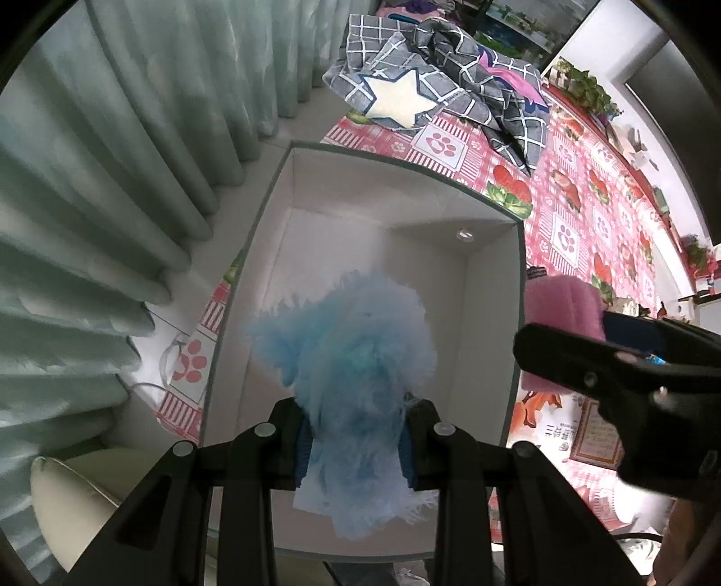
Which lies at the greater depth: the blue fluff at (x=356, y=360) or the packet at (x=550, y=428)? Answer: the packet
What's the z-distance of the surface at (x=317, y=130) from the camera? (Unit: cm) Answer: 93.0 cm
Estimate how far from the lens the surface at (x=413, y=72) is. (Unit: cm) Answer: 27.2 cm
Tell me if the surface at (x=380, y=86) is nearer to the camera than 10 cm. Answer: no
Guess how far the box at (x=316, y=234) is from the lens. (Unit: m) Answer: 0.263 m
